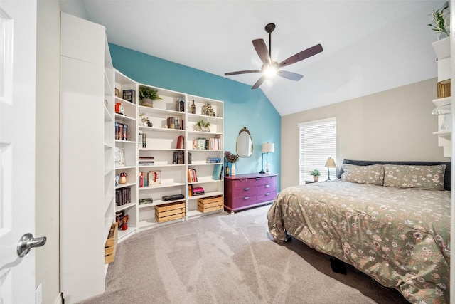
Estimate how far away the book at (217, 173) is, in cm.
340.6
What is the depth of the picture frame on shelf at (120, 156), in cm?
245.1
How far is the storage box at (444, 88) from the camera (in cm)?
142.3
